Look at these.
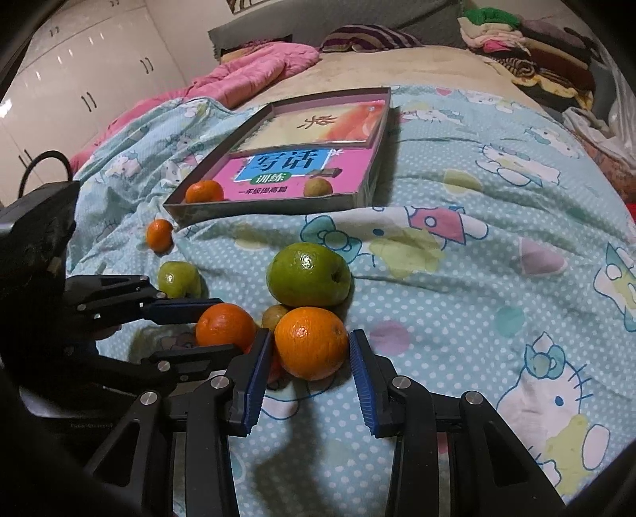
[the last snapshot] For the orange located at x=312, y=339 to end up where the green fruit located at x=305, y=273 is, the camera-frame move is 4 millimetres to the left, 30 millimetres up and 21 millimetres forward.
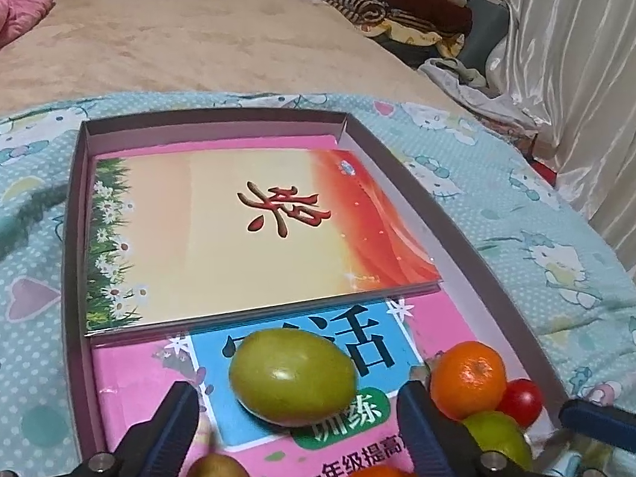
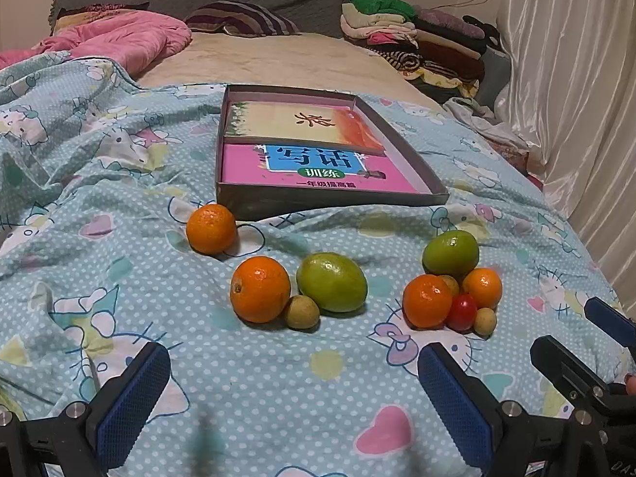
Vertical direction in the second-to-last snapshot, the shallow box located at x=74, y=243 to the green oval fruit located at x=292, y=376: down.
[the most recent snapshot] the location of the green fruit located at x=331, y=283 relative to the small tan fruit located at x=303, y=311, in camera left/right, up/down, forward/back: 18 millimetres to the right, 17 millimetres up and 7 millimetres forward
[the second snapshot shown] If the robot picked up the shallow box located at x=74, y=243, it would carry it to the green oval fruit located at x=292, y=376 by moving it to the right in the frame.
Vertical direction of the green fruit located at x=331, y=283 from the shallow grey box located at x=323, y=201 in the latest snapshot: down
